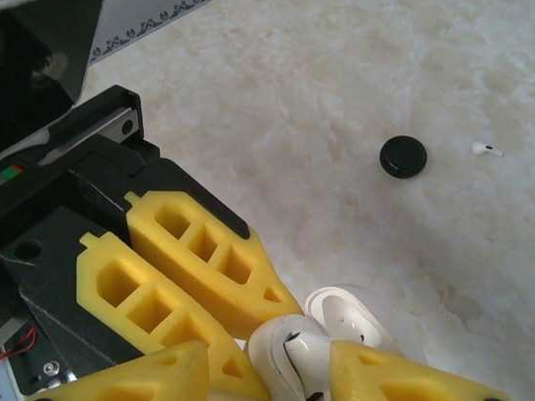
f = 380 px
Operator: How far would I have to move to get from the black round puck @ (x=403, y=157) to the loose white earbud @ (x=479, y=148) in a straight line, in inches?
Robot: ~3.5 in
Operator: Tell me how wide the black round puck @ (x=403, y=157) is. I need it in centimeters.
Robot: ~5.0 cm
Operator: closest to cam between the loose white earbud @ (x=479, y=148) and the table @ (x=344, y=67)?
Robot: the loose white earbud
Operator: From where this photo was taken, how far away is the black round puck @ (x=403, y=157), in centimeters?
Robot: ~40.2 cm
